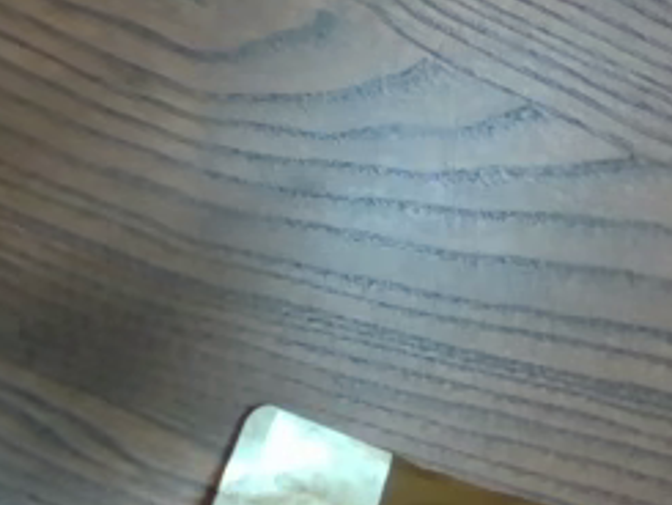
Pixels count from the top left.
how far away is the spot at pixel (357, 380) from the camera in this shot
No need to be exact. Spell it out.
Two hundred fifty-six millimetres.

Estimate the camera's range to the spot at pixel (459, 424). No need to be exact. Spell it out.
Two hundred sixty-three millimetres.

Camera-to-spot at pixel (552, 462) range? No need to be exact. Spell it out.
Two hundred seventy millimetres.

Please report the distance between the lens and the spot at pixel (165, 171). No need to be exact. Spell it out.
Two hundred forty millimetres.

